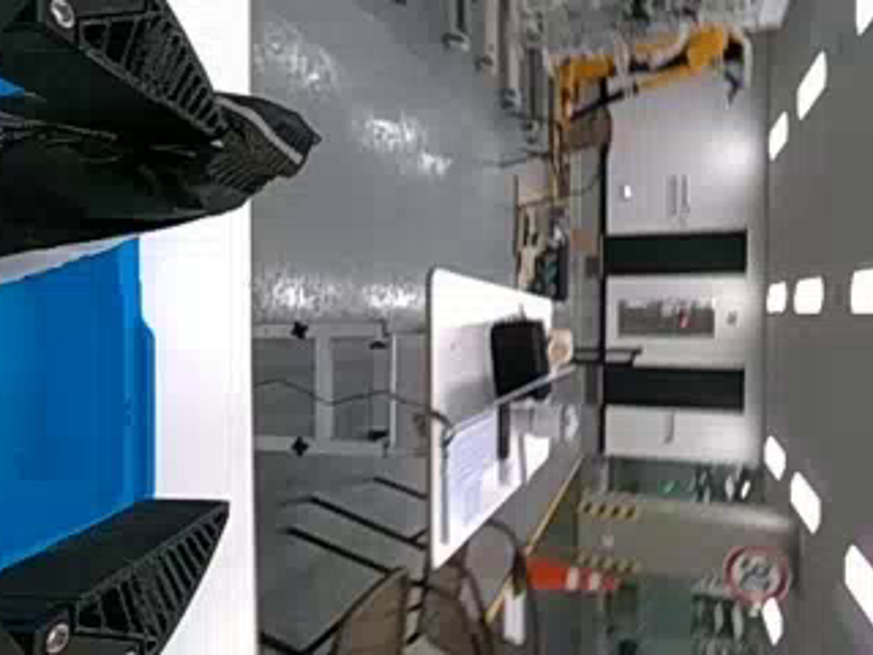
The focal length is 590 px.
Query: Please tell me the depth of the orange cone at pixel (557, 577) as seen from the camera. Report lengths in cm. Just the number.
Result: 453.9
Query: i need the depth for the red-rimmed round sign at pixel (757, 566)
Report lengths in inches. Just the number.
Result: 168.1
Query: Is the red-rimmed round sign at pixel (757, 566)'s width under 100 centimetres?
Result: yes
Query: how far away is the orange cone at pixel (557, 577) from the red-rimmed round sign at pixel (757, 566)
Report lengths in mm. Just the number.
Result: 1444
